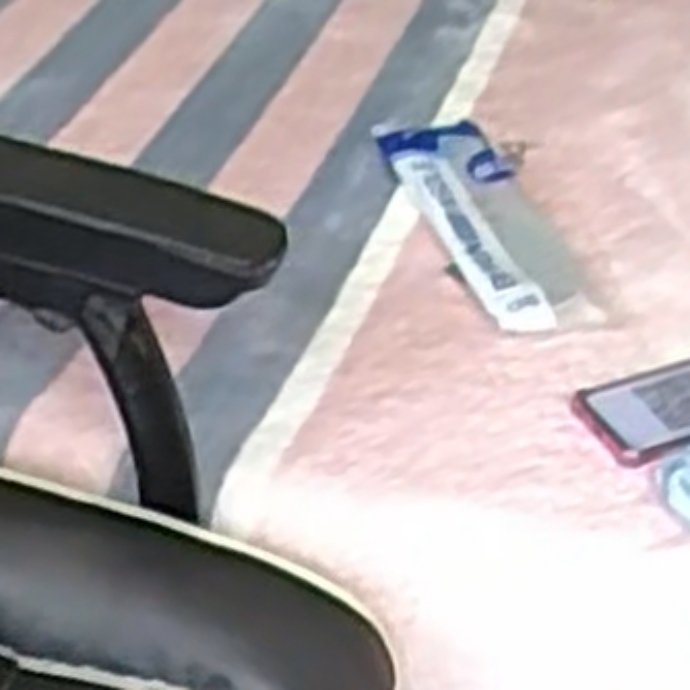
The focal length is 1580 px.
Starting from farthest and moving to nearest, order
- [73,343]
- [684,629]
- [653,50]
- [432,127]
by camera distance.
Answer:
[653,50] > [432,127] > [73,343] > [684,629]

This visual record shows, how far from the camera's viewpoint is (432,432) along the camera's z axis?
1140 mm

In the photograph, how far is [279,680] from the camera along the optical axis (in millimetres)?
950

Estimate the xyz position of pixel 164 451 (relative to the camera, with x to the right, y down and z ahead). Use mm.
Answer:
(-116, 69, 1021)

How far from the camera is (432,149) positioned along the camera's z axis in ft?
4.744

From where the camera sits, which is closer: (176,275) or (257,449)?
(176,275)

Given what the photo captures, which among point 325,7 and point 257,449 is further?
point 325,7

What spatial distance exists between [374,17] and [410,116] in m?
0.210

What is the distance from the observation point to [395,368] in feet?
3.929

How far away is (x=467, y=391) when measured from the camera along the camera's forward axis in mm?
1180

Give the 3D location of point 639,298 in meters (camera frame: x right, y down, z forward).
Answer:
(0.243, -0.038, 1.298)

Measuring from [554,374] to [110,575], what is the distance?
402 millimetres

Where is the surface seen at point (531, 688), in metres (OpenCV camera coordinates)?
(0.129, 0.237, 1.081)

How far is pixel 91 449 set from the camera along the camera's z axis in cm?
110.8

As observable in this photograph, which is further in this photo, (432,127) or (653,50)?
(653,50)

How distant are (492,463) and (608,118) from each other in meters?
0.568

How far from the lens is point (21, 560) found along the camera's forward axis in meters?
0.965

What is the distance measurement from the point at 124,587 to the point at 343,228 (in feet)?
1.604

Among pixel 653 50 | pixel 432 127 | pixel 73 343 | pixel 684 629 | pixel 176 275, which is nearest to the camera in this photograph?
pixel 176 275

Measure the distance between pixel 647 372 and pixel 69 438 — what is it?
435mm

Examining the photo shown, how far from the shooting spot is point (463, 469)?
1108mm

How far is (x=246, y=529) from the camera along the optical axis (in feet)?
3.517

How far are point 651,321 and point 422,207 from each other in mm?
230
